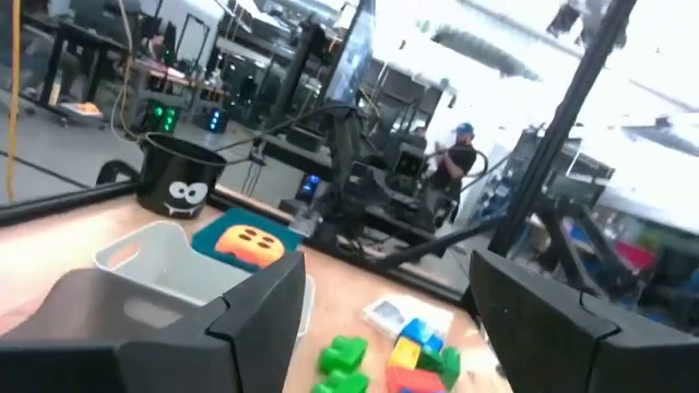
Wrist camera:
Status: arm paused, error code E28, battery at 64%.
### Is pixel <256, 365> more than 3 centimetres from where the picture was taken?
Yes.

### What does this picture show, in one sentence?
It shows a robot gripper above a table of containers and colorful toy-like blocks in a busy workshop or lab.

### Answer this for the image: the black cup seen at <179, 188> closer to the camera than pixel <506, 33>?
Yes.

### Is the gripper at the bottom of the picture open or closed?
The gripper is open, with a wide gap between its two fingers.

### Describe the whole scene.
A robot gripper reaches over a light tabletop holding a black bucket with a cartoon face, a pale grey bin, an orange item on a teal one, and some colorful blocks. Dark metal frame bars run around the table. Behind it is a bright workshop full of equipment, with a person in a blue cap in the background.

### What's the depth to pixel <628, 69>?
367 centimetres.

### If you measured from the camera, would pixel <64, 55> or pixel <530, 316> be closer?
Pixel <530, 316>.

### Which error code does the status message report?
Error code E28

